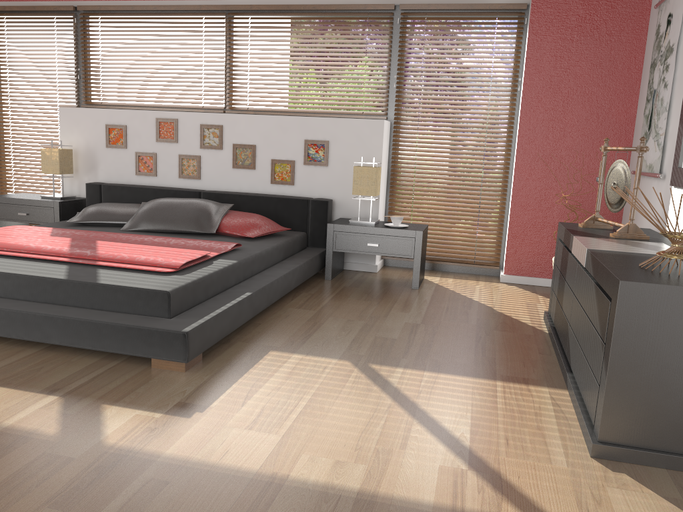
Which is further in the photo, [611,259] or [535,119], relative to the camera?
[535,119]

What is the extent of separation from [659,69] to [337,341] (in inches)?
104

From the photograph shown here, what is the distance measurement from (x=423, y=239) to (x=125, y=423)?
8.88 ft

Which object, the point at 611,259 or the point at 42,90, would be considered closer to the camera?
the point at 611,259

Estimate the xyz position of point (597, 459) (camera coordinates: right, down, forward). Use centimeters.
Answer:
(85, 68, 197)

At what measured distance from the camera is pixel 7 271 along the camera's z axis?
2.85 metres

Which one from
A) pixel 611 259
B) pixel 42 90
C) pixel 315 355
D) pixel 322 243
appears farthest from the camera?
pixel 42 90

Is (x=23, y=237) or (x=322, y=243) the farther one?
(x=322, y=243)

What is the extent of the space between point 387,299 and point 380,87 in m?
1.86

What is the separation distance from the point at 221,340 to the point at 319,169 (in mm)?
2139

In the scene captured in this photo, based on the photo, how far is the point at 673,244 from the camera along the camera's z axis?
6.88ft

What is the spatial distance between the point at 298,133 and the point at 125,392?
2900mm

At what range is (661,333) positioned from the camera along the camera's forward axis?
1.88m

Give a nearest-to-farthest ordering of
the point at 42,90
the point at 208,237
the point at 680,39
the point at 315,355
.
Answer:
the point at 315,355, the point at 680,39, the point at 208,237, the point at 42,90

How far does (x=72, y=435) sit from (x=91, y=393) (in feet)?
1.09

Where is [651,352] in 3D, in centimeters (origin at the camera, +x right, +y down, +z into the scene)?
(99, 31, 190)

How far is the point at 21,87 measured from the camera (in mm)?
5638

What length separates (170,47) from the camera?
204 inches

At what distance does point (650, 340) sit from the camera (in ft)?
6.21

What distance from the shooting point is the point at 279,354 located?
110 inches

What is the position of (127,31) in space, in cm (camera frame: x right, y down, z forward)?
(-189, -198, 522)

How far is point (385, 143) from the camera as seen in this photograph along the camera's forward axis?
4.71m

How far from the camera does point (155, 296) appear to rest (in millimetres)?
2648
